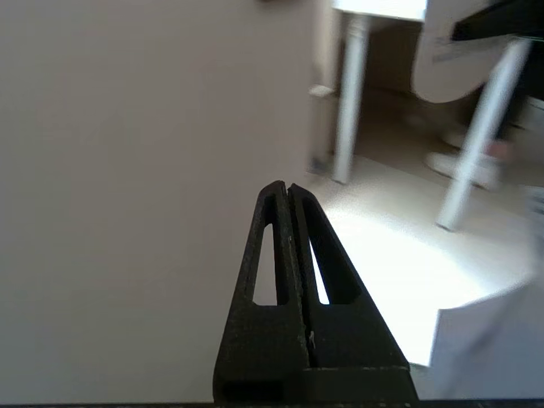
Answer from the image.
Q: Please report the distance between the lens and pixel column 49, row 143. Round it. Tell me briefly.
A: Relative to the camera, pixel column 49, row 143 sits at a depth of 0.39 metres.
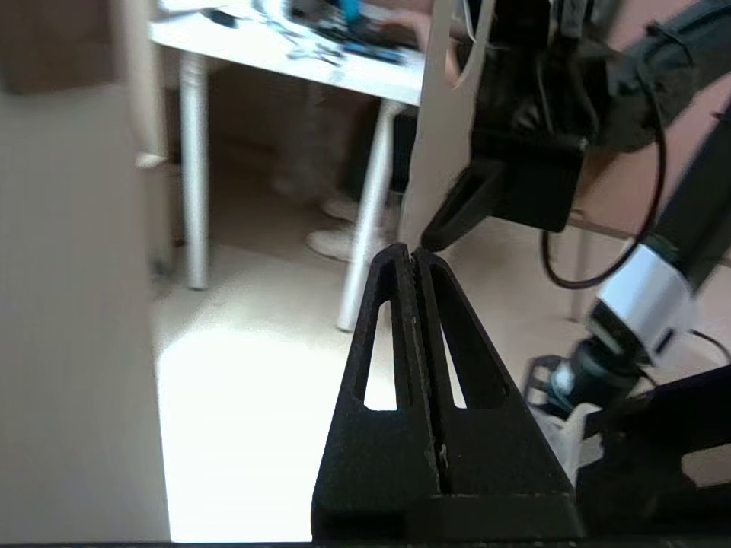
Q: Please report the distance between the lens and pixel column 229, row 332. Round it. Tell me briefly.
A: Relative to the camera, pixel column 229, row 332 sits at a depth of 1.38 metres.
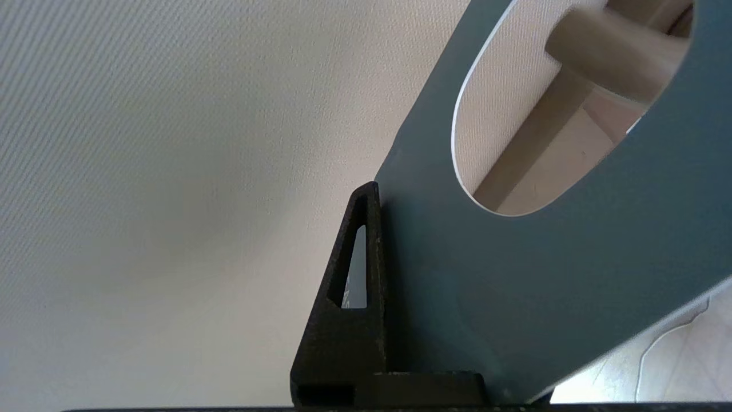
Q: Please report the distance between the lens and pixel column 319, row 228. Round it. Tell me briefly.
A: Relative to the camera, pixel column 319, row 228 sits at a depth of 0.20 metres.
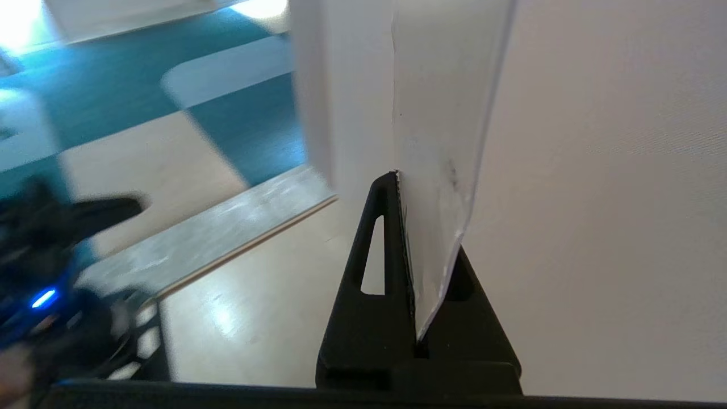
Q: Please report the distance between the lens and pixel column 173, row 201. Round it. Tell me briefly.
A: Relative to the camera, pixel column 173, row 201 sits at a depth of 1.31 metres.
